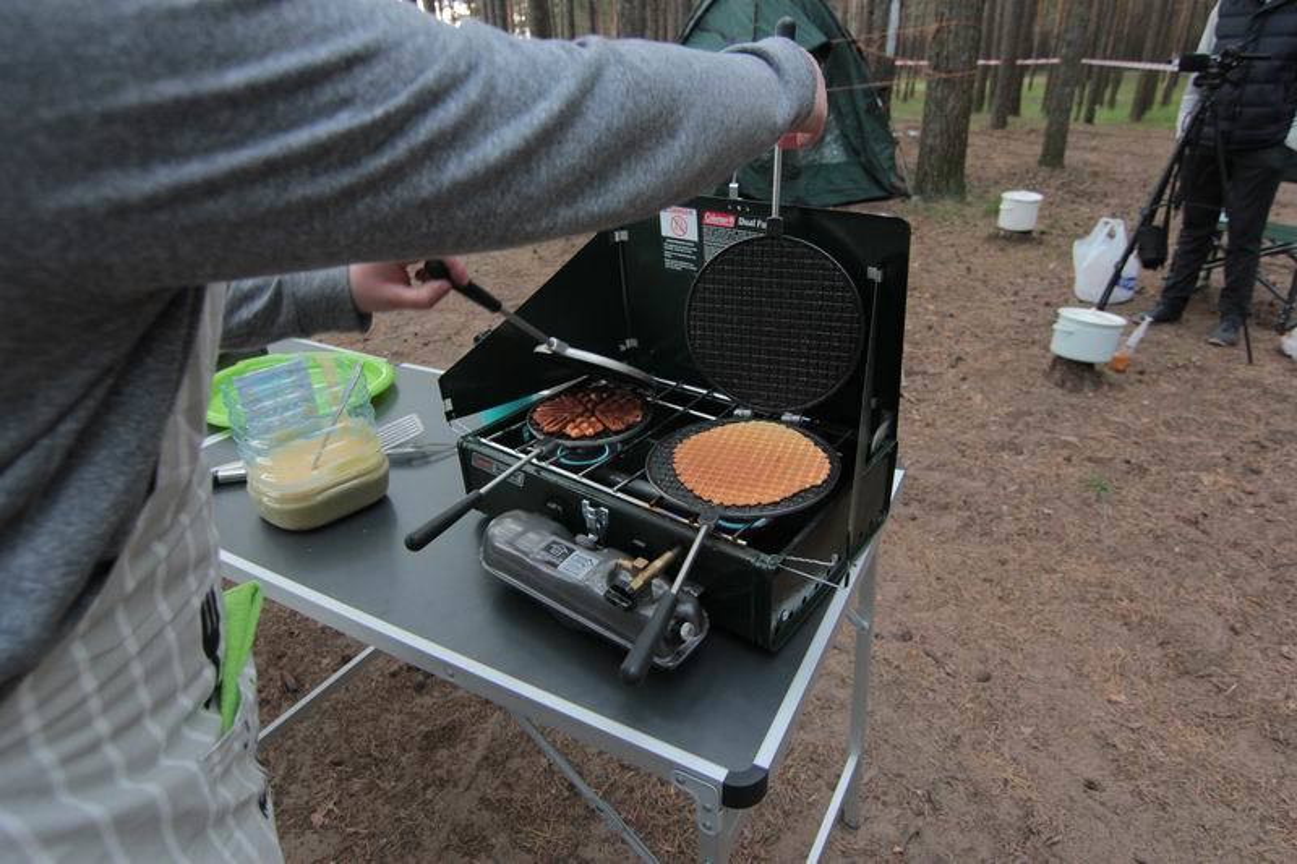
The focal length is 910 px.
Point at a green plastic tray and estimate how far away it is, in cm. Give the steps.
Location: (253, 363)
Opposite edges: (211, 391), (394, 367)
Size in the image = √((394 − 211)² + (391 − 367)²) = 185 px
True size ≈ 29.3 cm
Depth = focal length × true size ÷ size in the image = 910 × 29.3 ÷ 185 = 144.1 cm
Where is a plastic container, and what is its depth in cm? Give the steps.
Location: (307, 441)
Opposite edges: (271, 367), (341, 517)
Size in the image = √((341 − 271)² + (517 − 367)²) = 166 px
True size ≈ 20.5 cm
Depth = focal length × true size ÷ size in the image = 910 × 20.5 ÷ 166 = 112.4 cm
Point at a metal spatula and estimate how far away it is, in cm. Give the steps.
Location: (385, 441)
Opposite edges: (213, 477), (453, 444)
Size in the image = √((453 − 213)² + (477 − 444)²) = 242 px
True size ≈ 34.7 cm
Depth = focal length × true size ÷ size in the image = 910 × 34.7 ÷ 242 = 130.5 cm
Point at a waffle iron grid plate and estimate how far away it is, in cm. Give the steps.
Location: (775, 323)
Opposite edges: (694, 281), (855, 367)
Size in the image = √((855 − 694)² + (367 − 281)²) = 183 px
True size ≈ 21.1 cm
Depth = focal length × true size ÷ size in the image = 910 × 21.1 ÷ 183 = 104.9 cm
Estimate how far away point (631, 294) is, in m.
1.230
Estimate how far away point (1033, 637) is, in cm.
171.5
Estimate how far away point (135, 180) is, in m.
0.480
